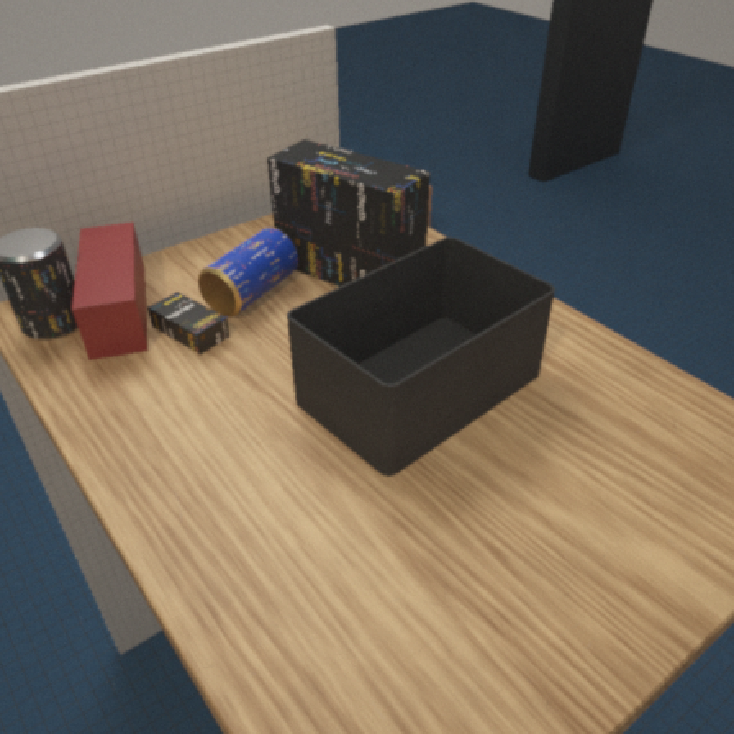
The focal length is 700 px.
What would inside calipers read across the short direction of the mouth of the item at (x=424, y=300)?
0.14 m
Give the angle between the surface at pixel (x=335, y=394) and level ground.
90 deg
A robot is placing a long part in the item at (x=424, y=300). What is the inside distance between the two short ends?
0.23 m
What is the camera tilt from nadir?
51 deg
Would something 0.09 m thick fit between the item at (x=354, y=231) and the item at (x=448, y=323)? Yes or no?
no
